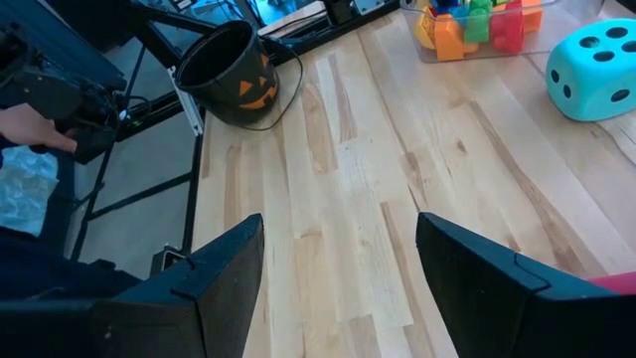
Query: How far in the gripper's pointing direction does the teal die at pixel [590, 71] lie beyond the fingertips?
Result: around 25.8 cm
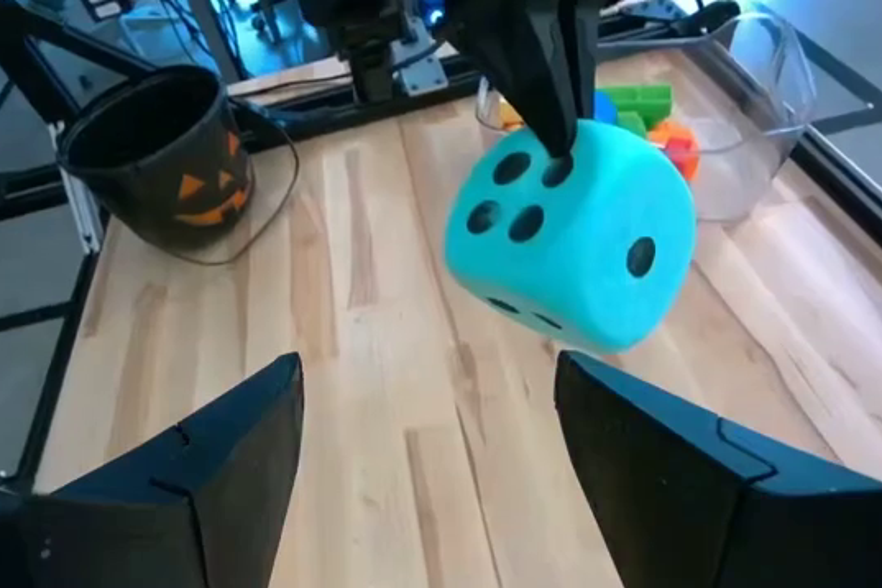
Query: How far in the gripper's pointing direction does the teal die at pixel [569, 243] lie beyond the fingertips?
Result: around 10.6 cm
